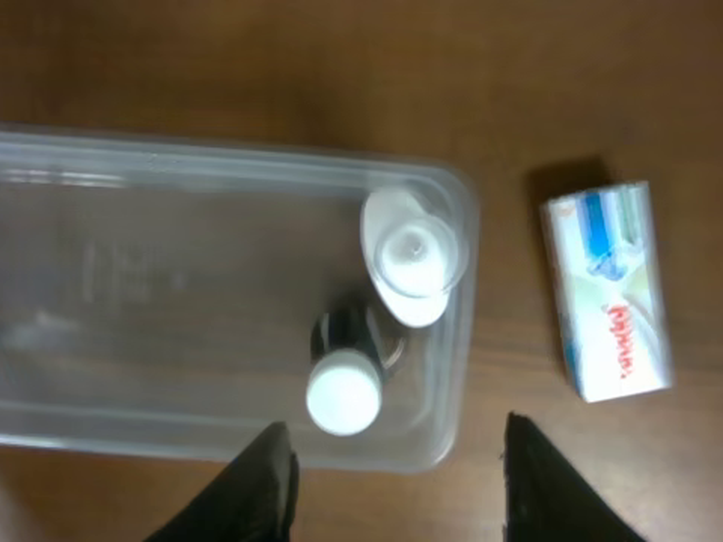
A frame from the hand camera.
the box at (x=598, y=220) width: 2.2 inches
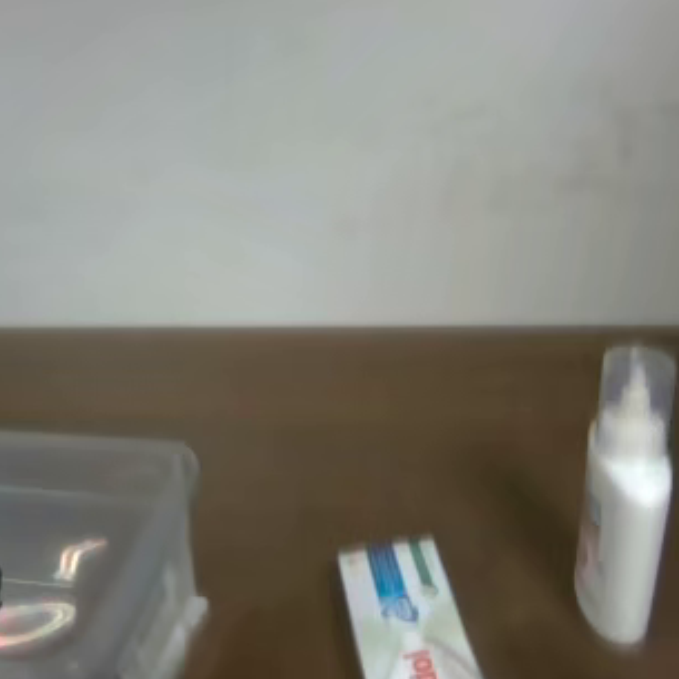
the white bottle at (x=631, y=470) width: 1.4 inches
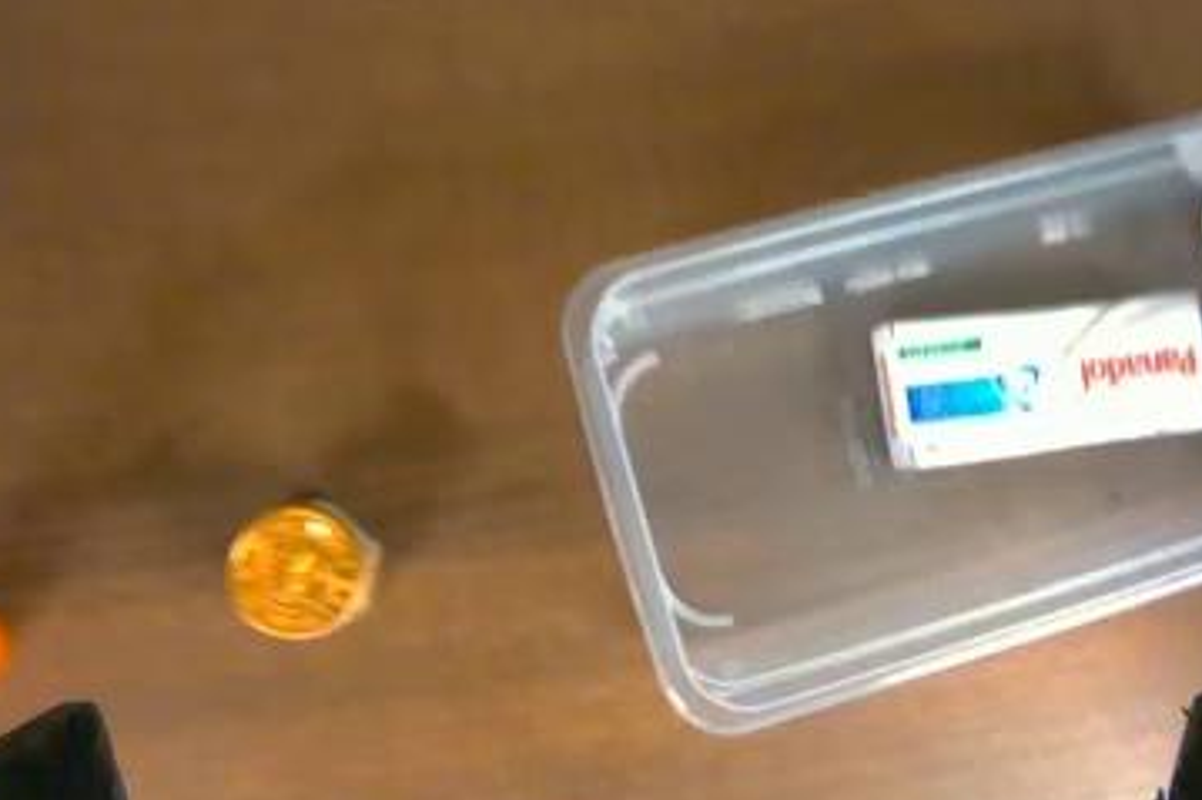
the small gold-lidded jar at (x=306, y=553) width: 1.7 inches
